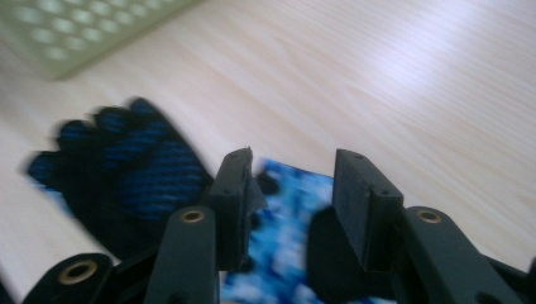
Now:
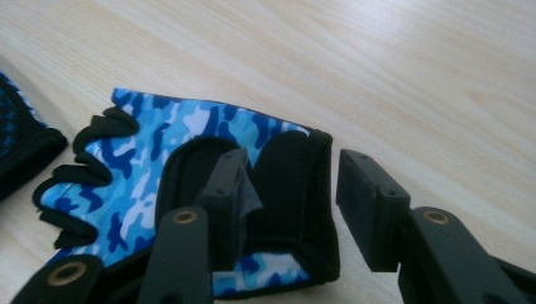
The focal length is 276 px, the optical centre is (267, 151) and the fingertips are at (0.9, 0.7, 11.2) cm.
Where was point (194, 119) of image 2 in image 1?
[324, 192]
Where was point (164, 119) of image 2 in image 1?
[301, 187]
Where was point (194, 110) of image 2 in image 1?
[324, 185]
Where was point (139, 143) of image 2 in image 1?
[284, 204]
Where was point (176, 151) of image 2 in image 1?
[315, 216]
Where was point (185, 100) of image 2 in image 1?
[317, 176]
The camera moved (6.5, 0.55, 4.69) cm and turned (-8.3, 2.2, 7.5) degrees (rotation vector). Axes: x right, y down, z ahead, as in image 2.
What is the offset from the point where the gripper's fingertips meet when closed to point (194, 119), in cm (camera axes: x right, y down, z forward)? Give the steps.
Same point in image 1: (324, 192)
Lens distortion: small
Without the rotation = (324, 192) rotated by (8.3, -2.2, -7.5) degrees = (315, 145)
Shift in x = 315 − 194 = 121 px
Pixels from centre = 315 − 267 = 48 px
Depth = (focal length × move right − pixels from centre × move ahead) ÷ shift = (276 × 6.5 − 48 × 4.69) ÷ 121 = (1794 − 225.12) ÷ 121 = 1568.88 ÷ 121 = 13.0 cm
Right of the camera = (x − centre x) × depth ÷ focal length = (194 − 267) × 13.0 ÷ 276 = -3.4 cm
Down from the camera = (y − centre y) × depth ÷ focal length = (119 − 151) × 13.0 ÷ 276 = -1.5 cm
Offset = (right, down, depth) − fingertips = (-3.4, -1.5, 13.0) − (0.9, 0.7, 11.2) = (-4.3, -2.2, 1.8) cm
Would the fingertips close on that exact spot? no
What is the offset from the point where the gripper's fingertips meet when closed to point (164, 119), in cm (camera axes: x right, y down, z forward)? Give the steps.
Same point in image 1: (301, 187)
Lens distortion: small
Without the rotation = (301, 187) rotated by (8.3, -2.2, -7.5) degrees = (292, 143)
Shift in x = 292 − 164 = 128 px
Pixels from centre = 292 − 267 = 25 px
Depth = (focal length × move right − pixels from centre × move ahead) ÷ shift = (276 × 6.5 − 25 × 4.69) ÷ 128 = (1794 − 117.25) ÷ 128 = 1676.75 ÷ 128 = 13.1 cm
Right of the camera = (x − centre x) × depth ÷ focal length = (164 − 267) × 13.1 ÷ 276 = -4.9 cm
Down from the camera = (y − centre y) × depth ÷ focal length = (119 − 151) × 13.1 ÷ 276 = -1.5 cm
Offset = (right, down, depth) − fingertips = (-4.9, -1.5, 13.1) − (0.9, 0.7, 11.2) = (-5.8, -2.2, 1.9) cm
Would the fingertips close on that exact spot? no
